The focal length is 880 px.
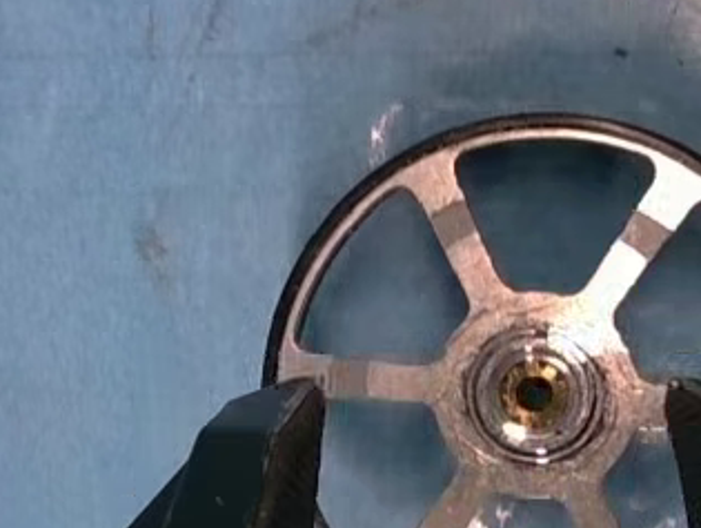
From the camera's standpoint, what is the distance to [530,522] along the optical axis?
0.15 meters

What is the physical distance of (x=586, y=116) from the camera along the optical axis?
12.9 cm

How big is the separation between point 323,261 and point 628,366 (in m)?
0.05

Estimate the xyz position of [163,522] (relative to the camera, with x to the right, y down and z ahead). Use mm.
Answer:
(-15, 21, 72)

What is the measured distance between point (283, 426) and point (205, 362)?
0.08 m

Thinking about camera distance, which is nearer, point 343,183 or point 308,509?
point 308,509

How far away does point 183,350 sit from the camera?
0.528 ft

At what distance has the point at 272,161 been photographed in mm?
151

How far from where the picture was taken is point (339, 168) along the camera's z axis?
0.487 feet

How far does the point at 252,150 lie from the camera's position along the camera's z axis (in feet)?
0.50

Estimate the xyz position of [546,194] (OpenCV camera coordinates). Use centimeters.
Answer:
(3.1, -1.1, 13.8)

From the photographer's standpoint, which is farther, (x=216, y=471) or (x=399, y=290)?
(x=399, y=290)

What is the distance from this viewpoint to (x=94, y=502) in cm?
17.1

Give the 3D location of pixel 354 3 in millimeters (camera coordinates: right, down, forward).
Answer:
(1, -42, 144)

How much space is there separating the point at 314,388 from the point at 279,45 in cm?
6.9

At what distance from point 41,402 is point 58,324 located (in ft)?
0.05

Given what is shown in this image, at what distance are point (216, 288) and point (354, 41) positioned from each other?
4.9cm

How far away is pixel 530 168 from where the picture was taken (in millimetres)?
138

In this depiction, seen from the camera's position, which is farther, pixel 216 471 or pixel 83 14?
pixel 83 14

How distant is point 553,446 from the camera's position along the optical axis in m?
0.12

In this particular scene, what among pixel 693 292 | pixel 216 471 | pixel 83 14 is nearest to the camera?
pixel 216 471

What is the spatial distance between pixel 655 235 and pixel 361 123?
5.2 centimetres

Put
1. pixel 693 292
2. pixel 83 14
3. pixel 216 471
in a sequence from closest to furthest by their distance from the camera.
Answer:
1. pixel 216 471
2. pixel 693 292
3. pixel 83 14
